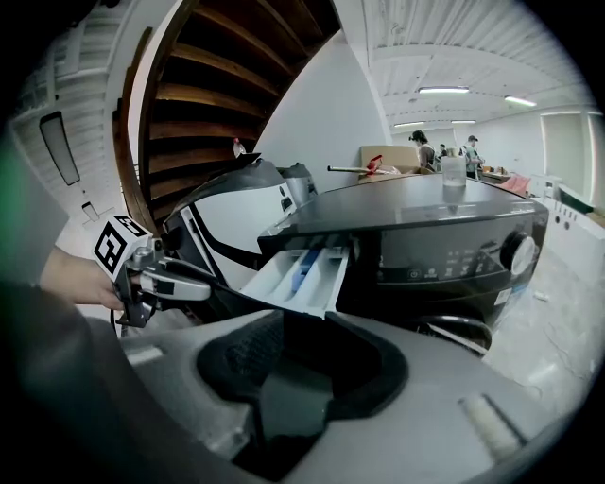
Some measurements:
Pixel (187, 268) or pixel (198, 180): which one is farther away from the camera?
Answer: pixel (198, 180)
what is the distance from camera to pixel (348, 250) minus the distance to pixel (408, 221)
A rough figure will do.
Answer: ~2 inches
Between pixel (198, 180) and pixel (201, 233), what's the distance? A rough figure will do.
Answer: ~49 inches
Can you tell me whether pixel (244, 154) or pixel (384, 223) is closer to the camera?
Answer: pixel (384, 223)
What's the distance from my viewpoint to pixel (201, 233)? A rough figure will do.
Answer: ~21 inches
I need the actual distance from pixel (384, 223) to pixel (244, 154), not the on-screen one. A rough figure will do.
Answer: ~25 inches
